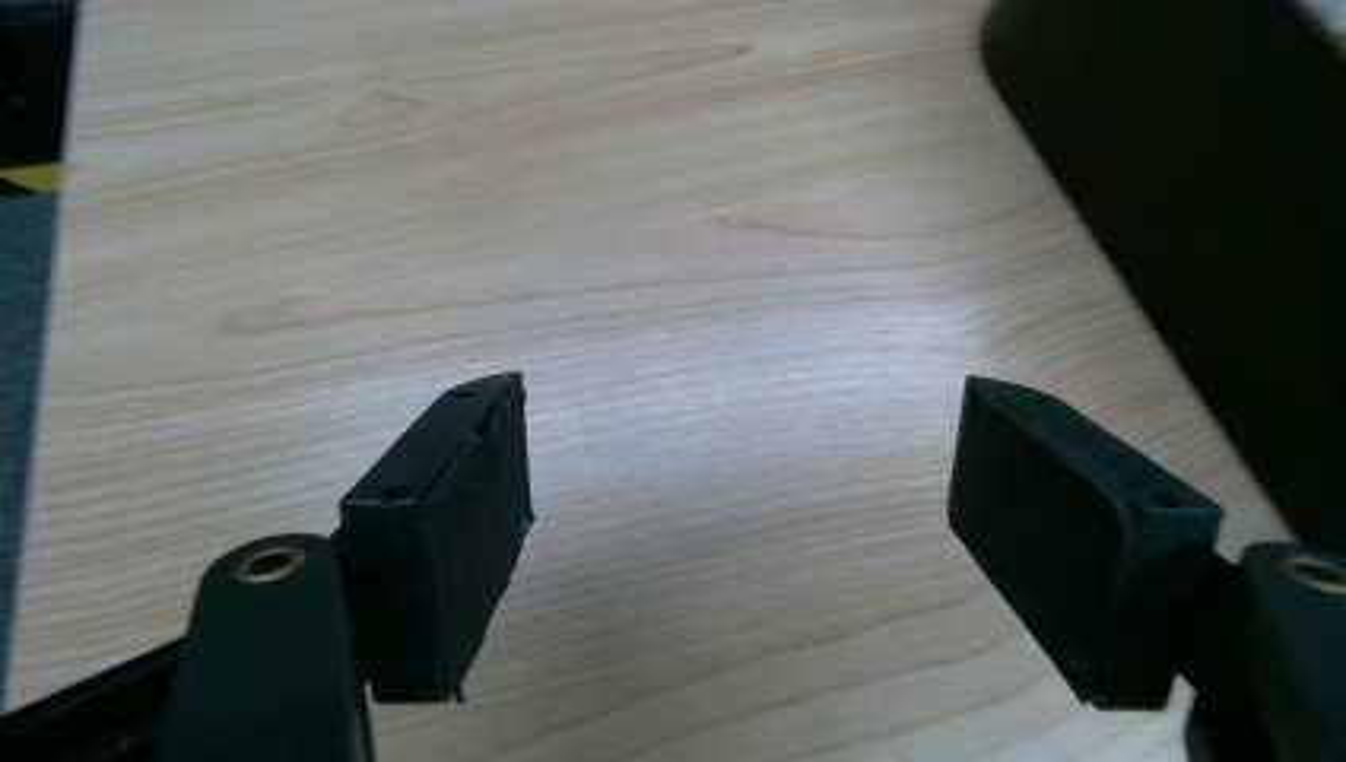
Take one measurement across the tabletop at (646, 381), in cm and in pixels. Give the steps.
True size ≈ 25.8 cm
Edges: (42, 381), (1185, 381)
Size in the image = 1185 - 42 = 1143 px
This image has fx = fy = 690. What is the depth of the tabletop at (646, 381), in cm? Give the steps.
Depth = focal length × true size / size in the image = 690 × 25.8 / 1143 = 15.6 cm
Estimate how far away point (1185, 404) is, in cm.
15.8
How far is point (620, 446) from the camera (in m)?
0.148
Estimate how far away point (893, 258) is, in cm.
17.1
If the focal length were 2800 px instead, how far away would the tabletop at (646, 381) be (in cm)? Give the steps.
Depth = focal length × true size / size in the image = 2800 × 25.8 / 1143 = 63.2 cm
